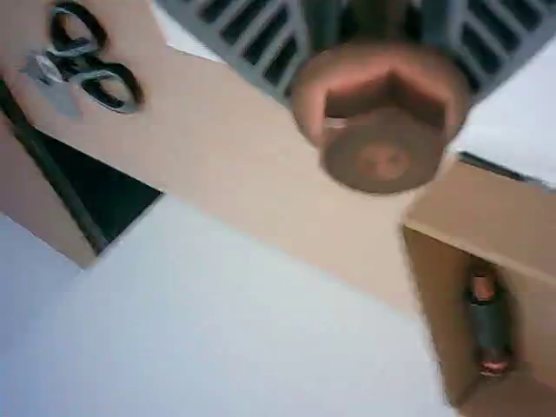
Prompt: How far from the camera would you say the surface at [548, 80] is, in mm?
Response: 82 mm

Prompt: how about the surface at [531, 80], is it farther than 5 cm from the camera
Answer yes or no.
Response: Yes

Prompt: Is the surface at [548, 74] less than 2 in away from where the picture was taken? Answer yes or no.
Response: No

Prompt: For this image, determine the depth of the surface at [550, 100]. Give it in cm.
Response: 8.4 cm

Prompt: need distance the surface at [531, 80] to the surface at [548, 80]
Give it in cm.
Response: 0.3 cm

